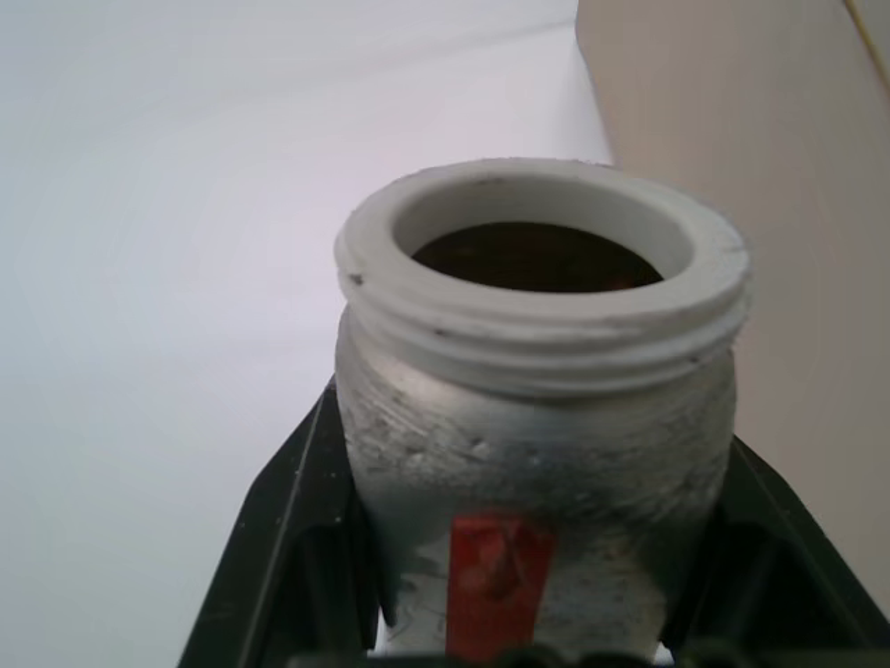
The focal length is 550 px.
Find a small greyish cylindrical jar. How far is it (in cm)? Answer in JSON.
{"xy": [518, 383], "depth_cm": 5.1}
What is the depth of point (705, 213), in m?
0.061
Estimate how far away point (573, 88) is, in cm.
74.6
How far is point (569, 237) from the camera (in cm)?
6.7
